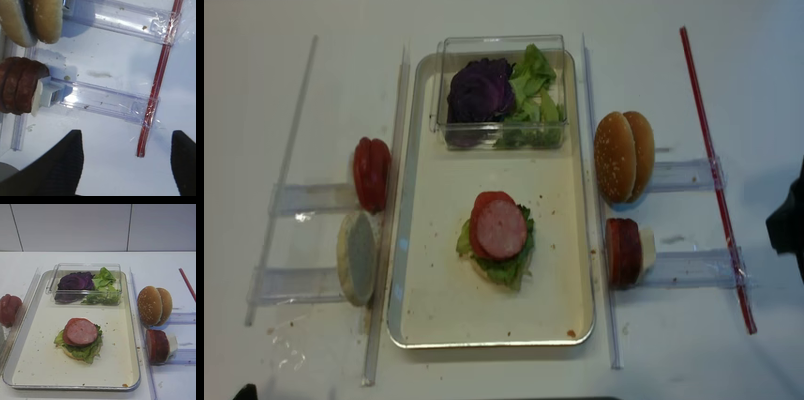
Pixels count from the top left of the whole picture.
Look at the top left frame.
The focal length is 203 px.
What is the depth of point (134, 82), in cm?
26.4
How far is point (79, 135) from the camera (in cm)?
11.0
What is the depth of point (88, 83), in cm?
26.6
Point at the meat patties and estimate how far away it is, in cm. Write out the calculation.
Pixel: (15, 85)
Edge pixels: (2, 112), (28, 59)
Span in pixels = √((28 - 2)² + (112 - 59)²) = 59 px
Real span ≈ 6.4 cm
Depth = focal length · real span / span in pixels = 203 · 6.4 / 59 = 22.0 cm
